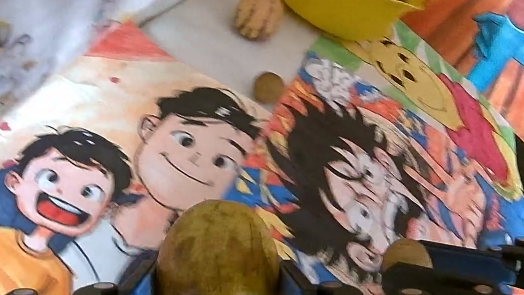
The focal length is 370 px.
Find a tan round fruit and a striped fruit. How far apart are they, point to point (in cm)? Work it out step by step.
Tan round fruit: at (268, 86), depth ≈ 30.2 cm
Striped fruit: at (259, 11), depth ≈ 33.0 cm
Gap across the image ≈ 8.4 cm
Depth gap = 33.0 − 30.2 = 2.8 cm
Total distance = √(gap across the image² + depth gap²) = √(8.4² + 2.8²) = 8.9 cm
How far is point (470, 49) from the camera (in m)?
0.655
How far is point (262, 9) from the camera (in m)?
0.330
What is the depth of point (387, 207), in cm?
29.6
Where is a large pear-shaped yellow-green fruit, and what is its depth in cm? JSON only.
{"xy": [218, 257], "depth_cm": 13.1}
